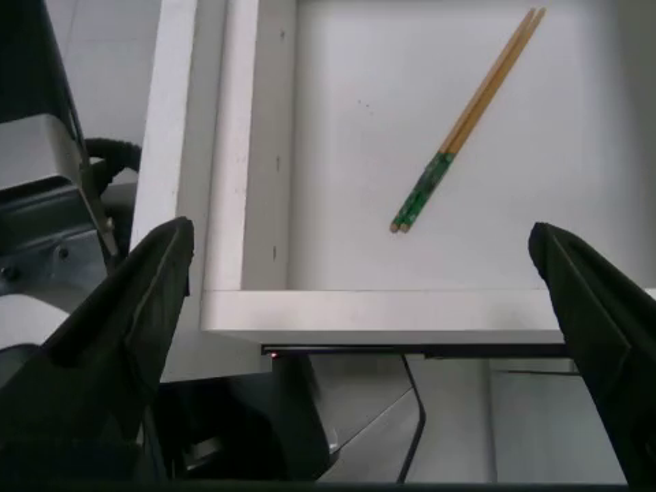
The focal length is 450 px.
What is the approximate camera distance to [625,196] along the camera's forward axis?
0.323m

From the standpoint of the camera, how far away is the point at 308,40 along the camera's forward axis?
392 millimetres

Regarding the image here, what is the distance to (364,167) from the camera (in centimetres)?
35.4

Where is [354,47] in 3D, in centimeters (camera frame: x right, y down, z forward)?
(2.3, -17.1, 38.0)

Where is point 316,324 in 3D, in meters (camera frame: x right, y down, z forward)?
(-0.005, 0.036, 0.203)

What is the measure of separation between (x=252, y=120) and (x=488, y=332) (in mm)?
157

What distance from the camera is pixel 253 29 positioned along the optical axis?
0.248 meters

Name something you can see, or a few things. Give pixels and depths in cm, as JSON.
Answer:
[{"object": "chopsticks", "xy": [463, 126], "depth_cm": 35.0}]

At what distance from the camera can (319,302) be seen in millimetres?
206

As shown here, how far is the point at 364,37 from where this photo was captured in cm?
38.0

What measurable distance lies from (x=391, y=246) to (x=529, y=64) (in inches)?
7.56

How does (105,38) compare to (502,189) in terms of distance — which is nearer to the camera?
(502,189)

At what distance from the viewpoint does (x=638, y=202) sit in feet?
1.053

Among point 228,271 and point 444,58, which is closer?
point 228,271

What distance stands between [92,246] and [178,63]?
17.1cm

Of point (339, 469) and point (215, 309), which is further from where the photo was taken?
point (339, 469)

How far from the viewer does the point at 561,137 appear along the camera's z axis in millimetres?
341

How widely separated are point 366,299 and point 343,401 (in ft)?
0.894
